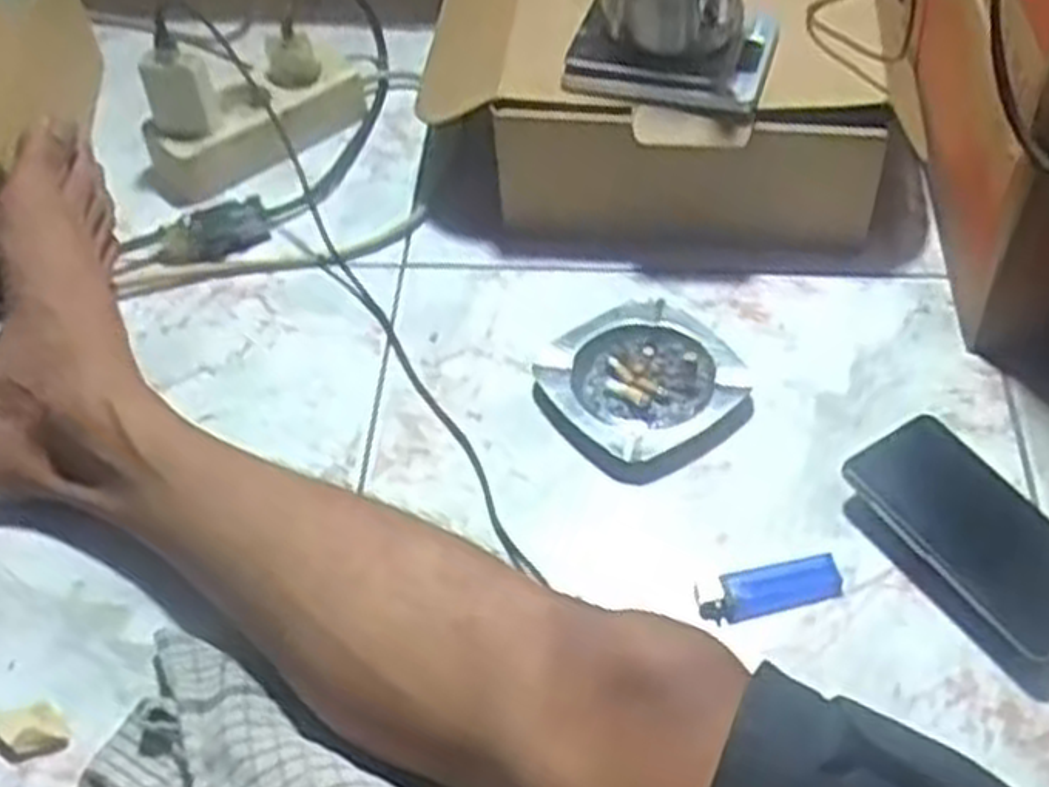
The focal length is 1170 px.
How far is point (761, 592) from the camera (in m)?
0.642
